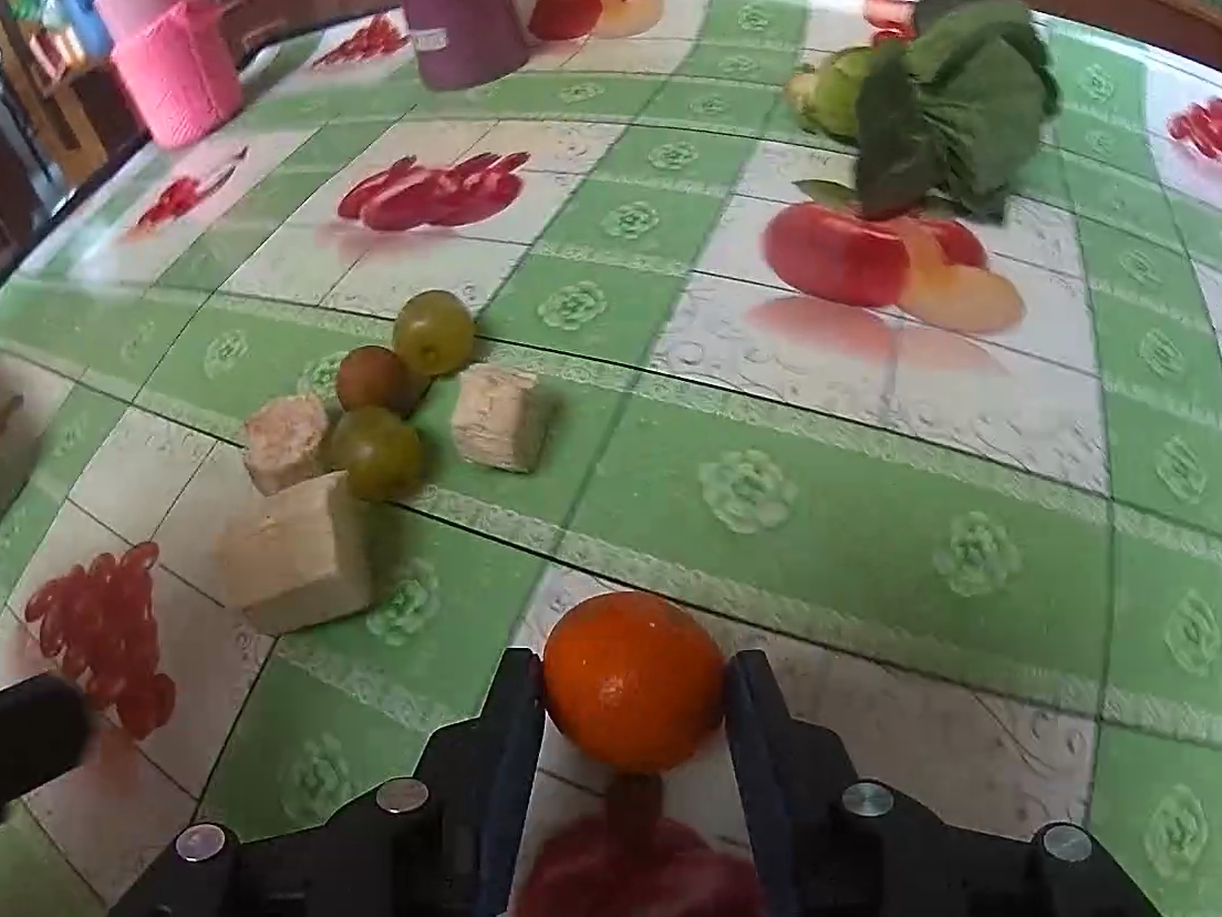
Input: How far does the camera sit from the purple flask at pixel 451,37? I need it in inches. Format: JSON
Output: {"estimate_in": 11.6}
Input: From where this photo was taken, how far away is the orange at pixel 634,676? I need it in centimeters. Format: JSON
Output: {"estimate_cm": 10.8}
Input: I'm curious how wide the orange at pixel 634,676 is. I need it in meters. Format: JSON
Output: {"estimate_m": 0.032}
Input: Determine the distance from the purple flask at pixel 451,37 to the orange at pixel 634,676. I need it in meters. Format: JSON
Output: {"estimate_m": 0.344}
